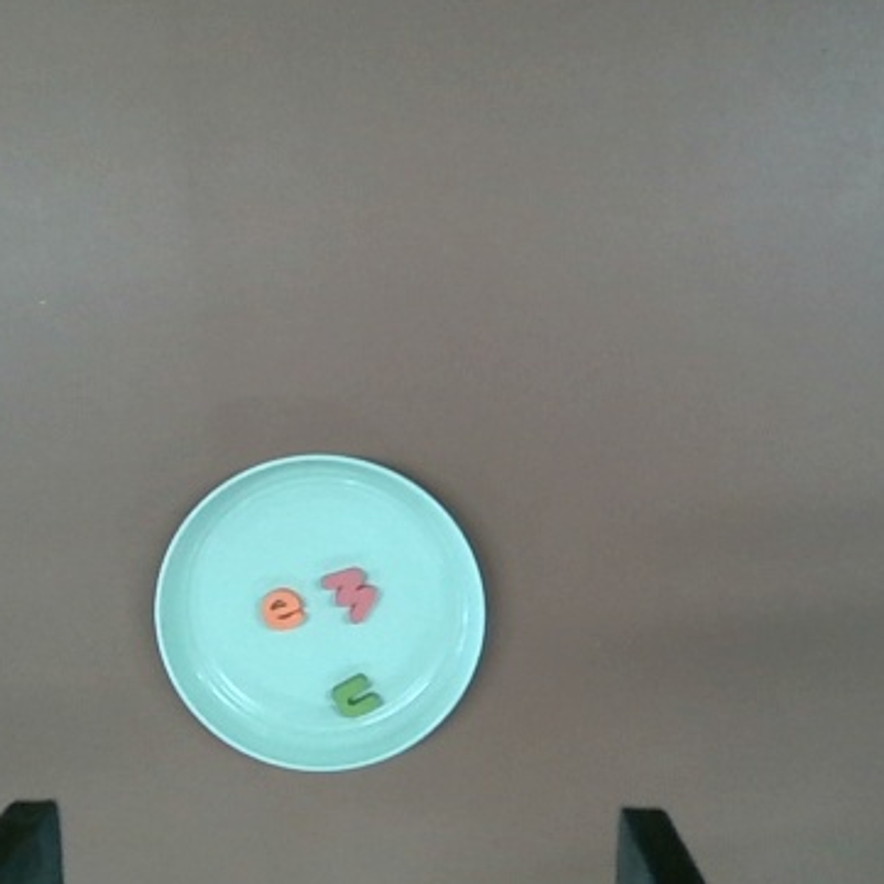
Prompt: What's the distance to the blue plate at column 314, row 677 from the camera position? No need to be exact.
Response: It's about 0.60 meters away.

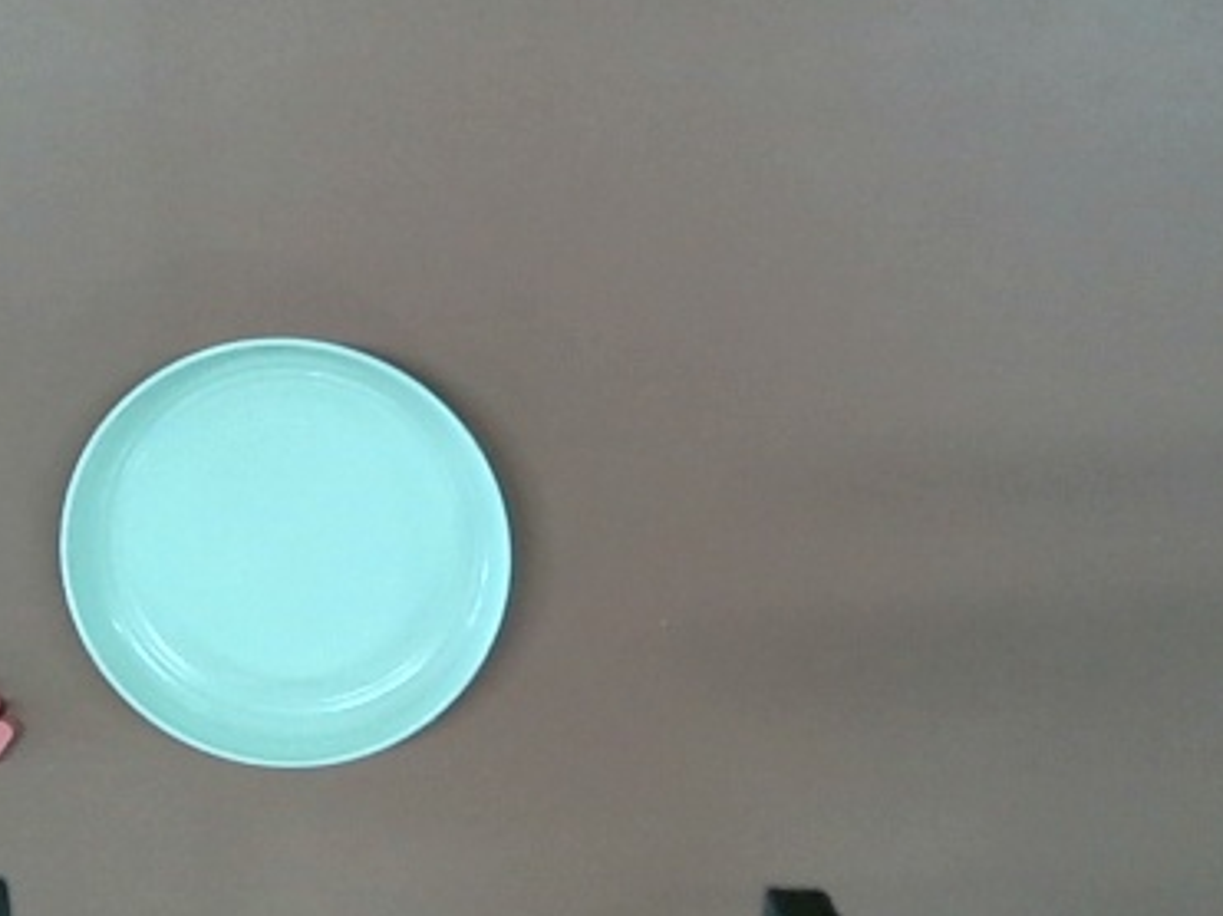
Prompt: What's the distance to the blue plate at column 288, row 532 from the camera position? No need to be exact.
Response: It's about 0.58 meters away.

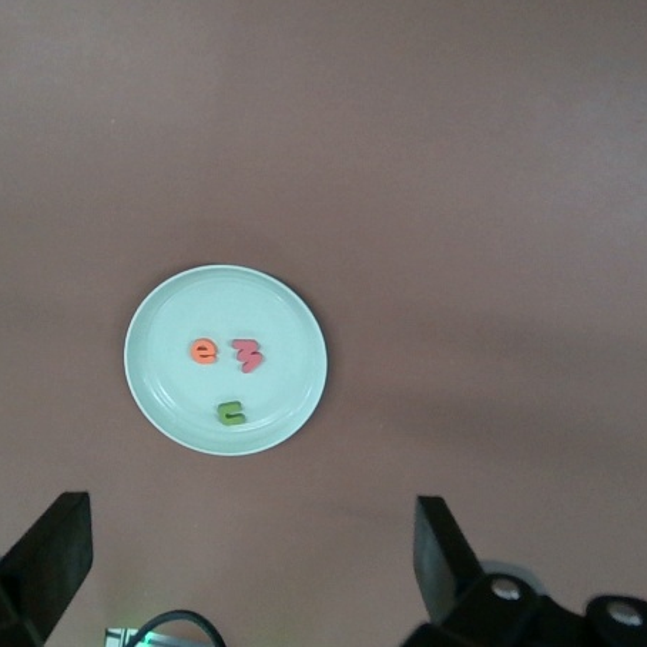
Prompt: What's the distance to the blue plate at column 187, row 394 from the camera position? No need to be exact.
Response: It's about 0.57 meters away.

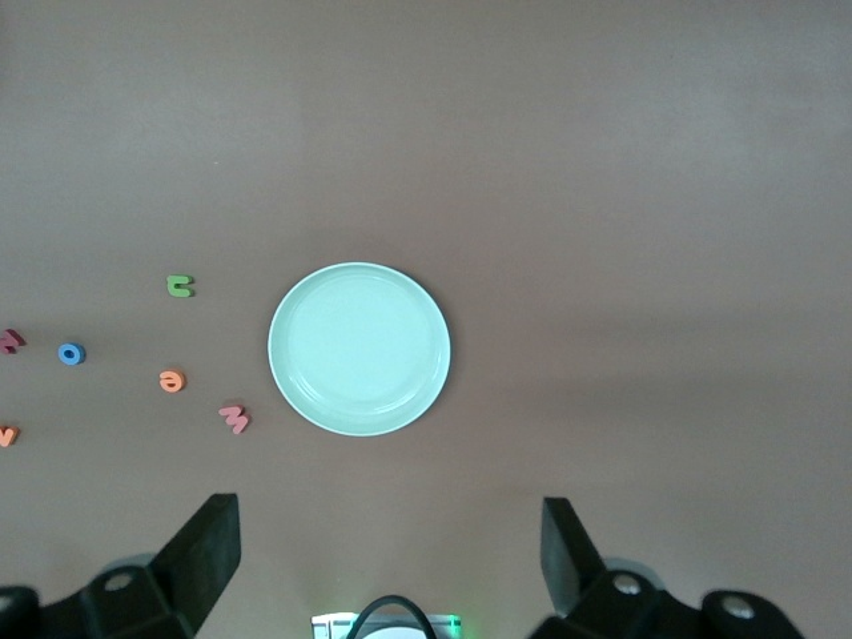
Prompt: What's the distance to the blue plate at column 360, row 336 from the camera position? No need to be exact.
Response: It's about 0.58 meters away.

